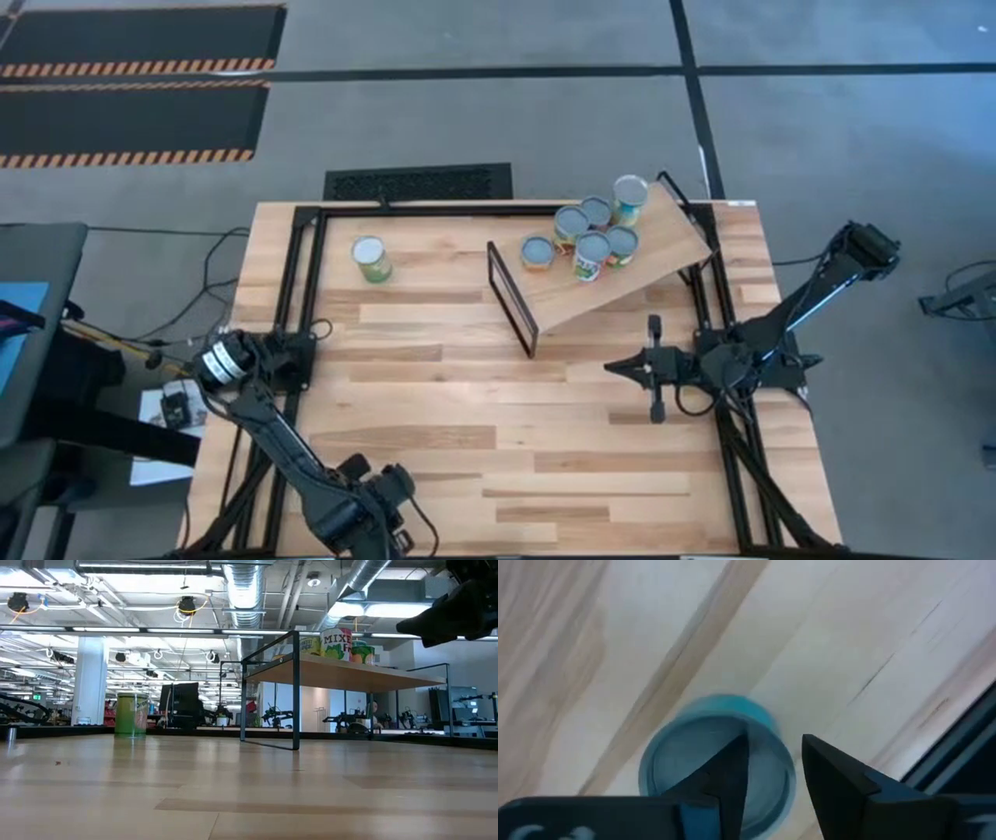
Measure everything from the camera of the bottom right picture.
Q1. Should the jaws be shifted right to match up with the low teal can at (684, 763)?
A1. no

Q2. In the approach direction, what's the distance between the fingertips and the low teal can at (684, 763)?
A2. 0.7 cm

